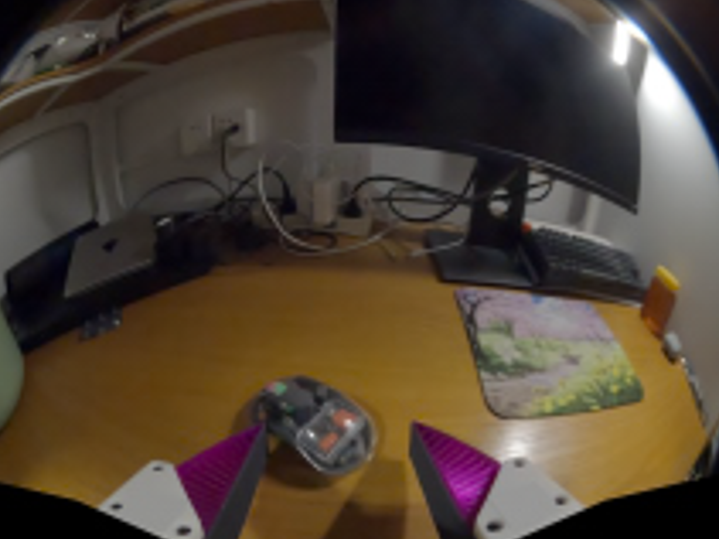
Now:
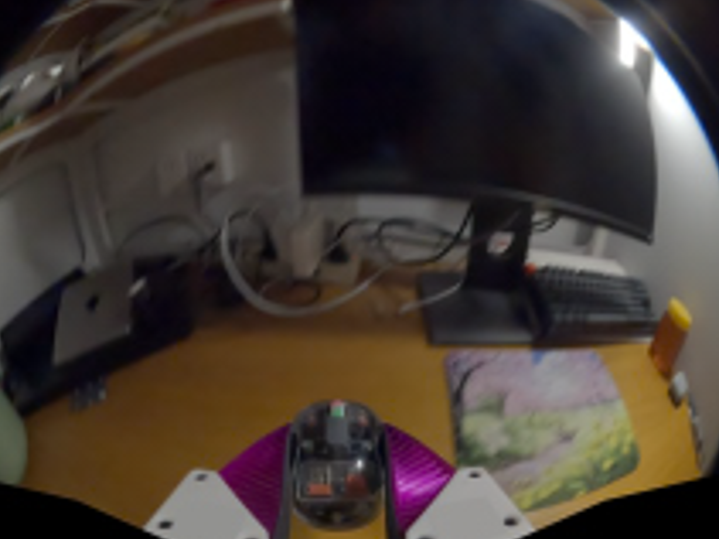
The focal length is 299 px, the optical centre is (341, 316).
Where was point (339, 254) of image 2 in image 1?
[353, 209]
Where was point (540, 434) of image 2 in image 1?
[548, 354]
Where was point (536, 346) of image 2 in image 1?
[535, 291]
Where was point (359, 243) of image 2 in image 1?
[371, 204]
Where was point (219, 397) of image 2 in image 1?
[245, 315]
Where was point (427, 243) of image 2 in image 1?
[433, 206]
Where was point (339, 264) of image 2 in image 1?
[353, 218]
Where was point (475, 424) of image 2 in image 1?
[489, 340]
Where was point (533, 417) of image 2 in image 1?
[539, 341]
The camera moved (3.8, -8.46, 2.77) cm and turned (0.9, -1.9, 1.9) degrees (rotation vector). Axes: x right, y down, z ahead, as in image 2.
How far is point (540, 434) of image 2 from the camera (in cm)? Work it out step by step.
Same point in image 1: (548, 354)
Lens distortion: too large to triangulate
Depth ≈ 24.3 cm
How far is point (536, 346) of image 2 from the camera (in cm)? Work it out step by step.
Same point in image 1: (535, 291)
Lens distortion: too large to triangulate
Depth ≈ 35.3 cm
